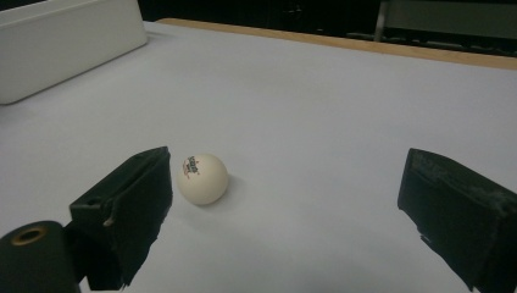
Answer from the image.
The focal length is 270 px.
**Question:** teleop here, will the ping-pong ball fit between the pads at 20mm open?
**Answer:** nope

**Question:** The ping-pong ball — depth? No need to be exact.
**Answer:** Around 193mm.

